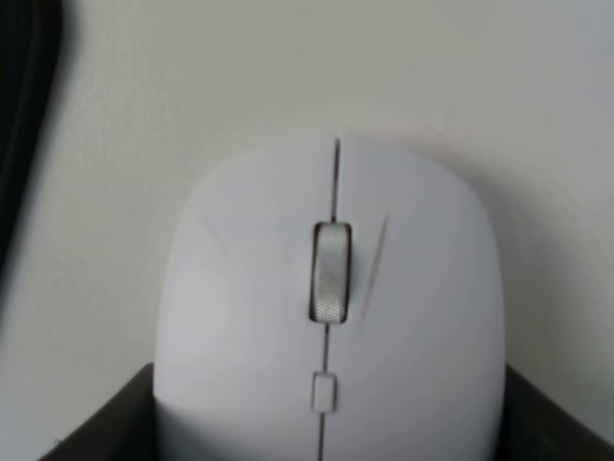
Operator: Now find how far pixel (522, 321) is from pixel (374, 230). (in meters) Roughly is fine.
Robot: 0.06 m
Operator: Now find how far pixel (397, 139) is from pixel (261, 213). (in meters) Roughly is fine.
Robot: 0.05 m
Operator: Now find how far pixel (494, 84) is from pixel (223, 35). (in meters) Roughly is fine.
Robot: 0.07 m
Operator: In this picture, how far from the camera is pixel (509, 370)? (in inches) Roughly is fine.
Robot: 5 in
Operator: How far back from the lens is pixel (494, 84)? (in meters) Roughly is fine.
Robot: 0.14 m
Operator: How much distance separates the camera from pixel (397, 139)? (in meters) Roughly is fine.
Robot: 0.14 m
